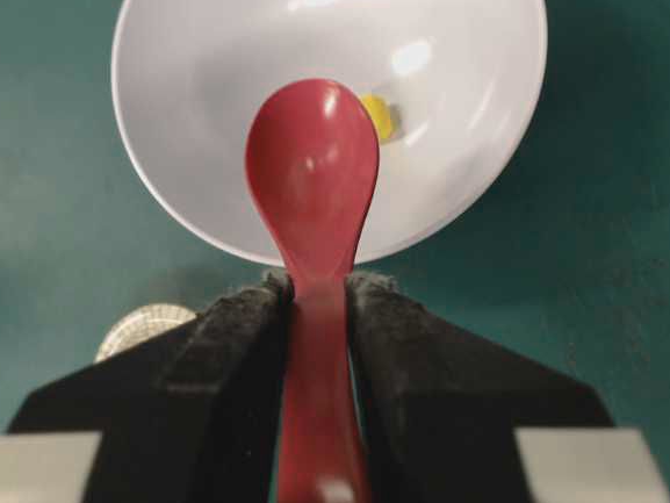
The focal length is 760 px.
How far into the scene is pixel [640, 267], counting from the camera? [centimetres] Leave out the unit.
28.5
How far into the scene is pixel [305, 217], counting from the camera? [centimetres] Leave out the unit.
17.1
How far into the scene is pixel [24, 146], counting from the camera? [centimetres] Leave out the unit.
34.3
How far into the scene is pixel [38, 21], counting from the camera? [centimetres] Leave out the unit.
35.2
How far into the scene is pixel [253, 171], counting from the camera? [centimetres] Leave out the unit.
18.2
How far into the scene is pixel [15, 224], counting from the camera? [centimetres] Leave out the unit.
33.8
